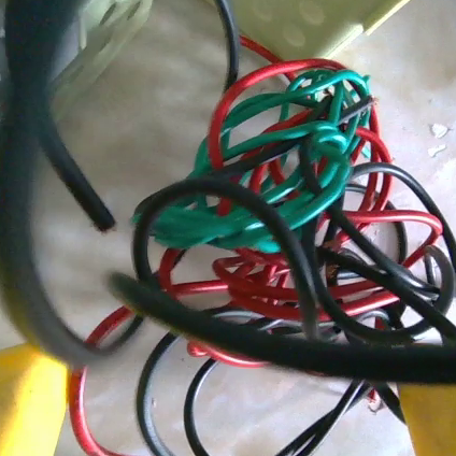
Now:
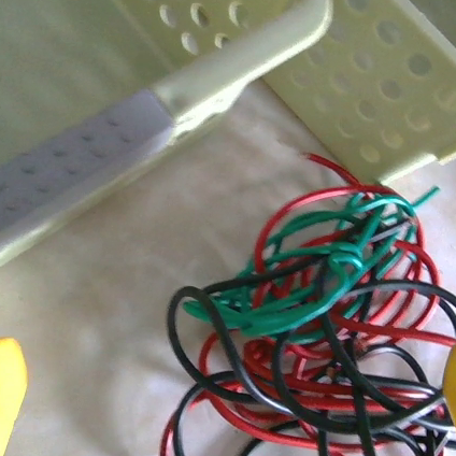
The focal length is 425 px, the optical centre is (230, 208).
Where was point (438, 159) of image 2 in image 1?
[365, 30]
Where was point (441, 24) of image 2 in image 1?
out of view
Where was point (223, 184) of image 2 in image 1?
[131, 99]
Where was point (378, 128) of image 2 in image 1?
[295, 2]
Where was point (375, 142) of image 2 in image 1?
[297, 20]
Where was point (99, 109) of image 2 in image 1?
out of view
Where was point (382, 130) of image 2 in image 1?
[300, 4]
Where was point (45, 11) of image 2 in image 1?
out of view
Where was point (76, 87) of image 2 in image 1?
out of view
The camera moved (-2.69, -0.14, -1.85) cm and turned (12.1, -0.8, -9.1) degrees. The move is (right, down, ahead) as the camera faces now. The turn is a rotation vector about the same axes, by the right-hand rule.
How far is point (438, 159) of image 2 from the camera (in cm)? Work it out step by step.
In image 1: (365, 30)
Lens distortion: small
Corrected for the turn = (365, 30) rotated by (-12.1, 0.8, 9.1) degrees = (382, 150)
Disparity in x = 382 - 438 = -56 px
Pixels from centre = 382 - 230 = 152 px
Depth = (focal length * move right - pixels from centre * move ahead) / disparity = (425 * (-2.69) - 152 * (-1.85)) / (-56) = (-1143.25 - (-281.2)) / (-56) = -862.05 / (-56) = 15.4 cm
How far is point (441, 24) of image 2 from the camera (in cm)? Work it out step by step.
In image 1: out of view, so can't triangulate
Estimated depth ≈ 25.3 cm
